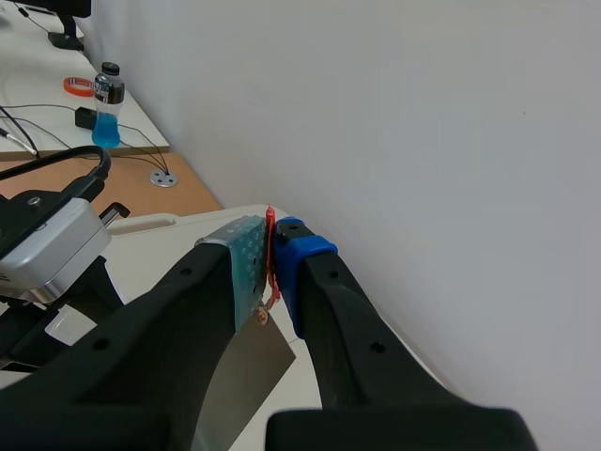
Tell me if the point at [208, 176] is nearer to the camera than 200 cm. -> yes
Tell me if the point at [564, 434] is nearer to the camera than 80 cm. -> yes
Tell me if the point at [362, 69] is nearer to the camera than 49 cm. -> no
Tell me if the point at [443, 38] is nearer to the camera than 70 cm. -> yes
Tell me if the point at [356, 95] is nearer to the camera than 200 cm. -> yes
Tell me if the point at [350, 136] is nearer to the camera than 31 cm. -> no
